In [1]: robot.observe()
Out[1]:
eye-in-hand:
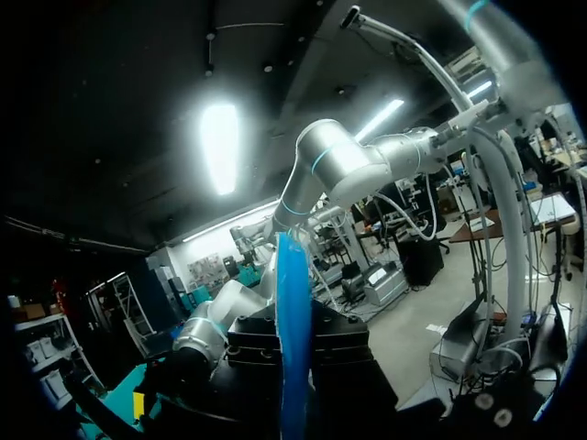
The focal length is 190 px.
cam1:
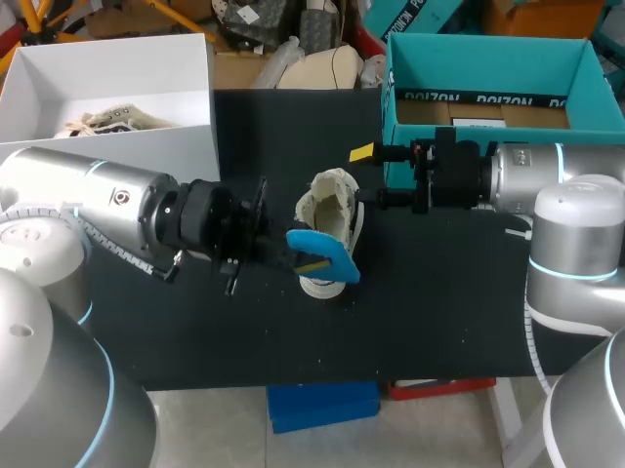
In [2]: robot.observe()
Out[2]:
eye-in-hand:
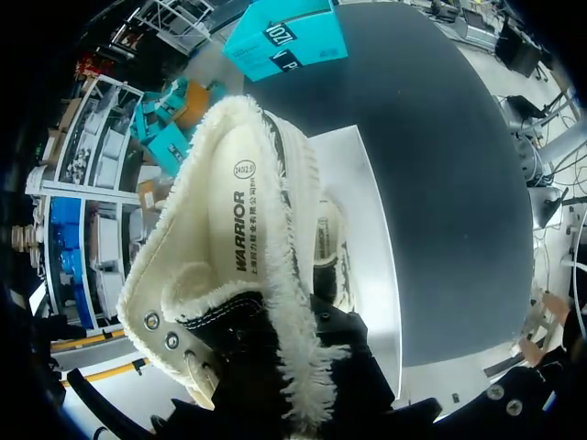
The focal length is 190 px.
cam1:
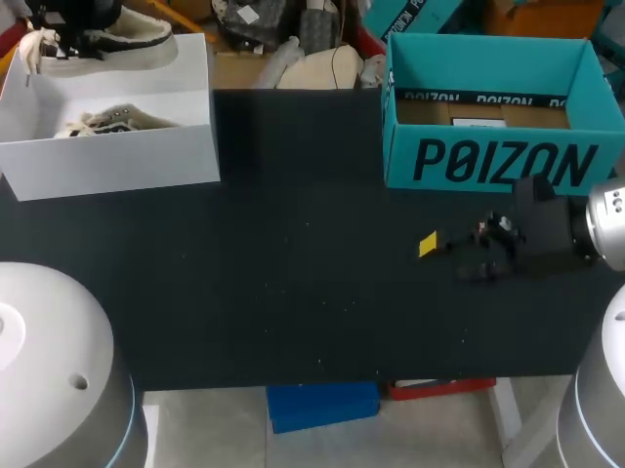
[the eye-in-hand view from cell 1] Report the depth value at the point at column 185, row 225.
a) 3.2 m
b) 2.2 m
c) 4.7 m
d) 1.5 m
c
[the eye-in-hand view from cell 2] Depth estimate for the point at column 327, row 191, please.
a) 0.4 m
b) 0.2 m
a
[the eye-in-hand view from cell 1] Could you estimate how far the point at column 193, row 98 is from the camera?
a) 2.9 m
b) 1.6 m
b
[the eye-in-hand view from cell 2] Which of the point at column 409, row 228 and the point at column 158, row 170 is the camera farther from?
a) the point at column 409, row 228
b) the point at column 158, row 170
b
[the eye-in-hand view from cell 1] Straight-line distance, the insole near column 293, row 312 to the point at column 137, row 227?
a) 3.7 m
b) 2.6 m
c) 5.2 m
c
